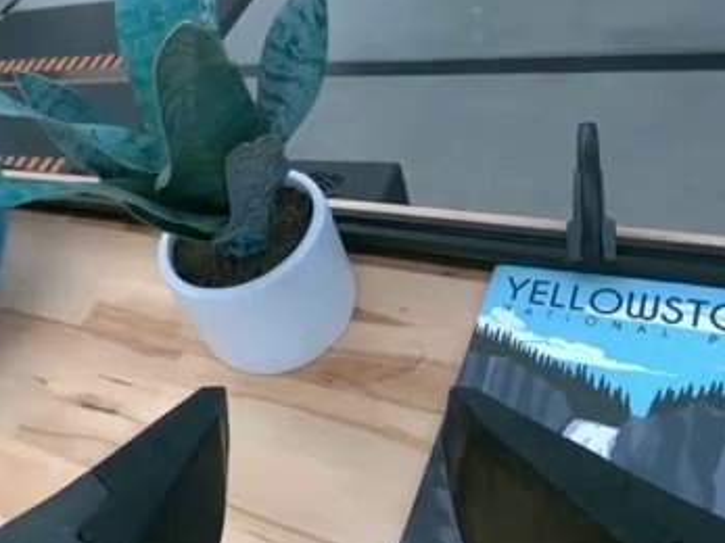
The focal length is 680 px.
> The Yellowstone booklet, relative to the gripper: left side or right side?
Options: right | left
right
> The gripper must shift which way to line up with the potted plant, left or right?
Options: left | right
left
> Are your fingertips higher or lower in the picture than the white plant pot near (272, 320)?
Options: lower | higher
lower
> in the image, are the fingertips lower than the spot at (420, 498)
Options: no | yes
no
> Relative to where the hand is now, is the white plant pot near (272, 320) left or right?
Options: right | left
left
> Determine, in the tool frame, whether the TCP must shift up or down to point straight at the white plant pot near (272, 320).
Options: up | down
down
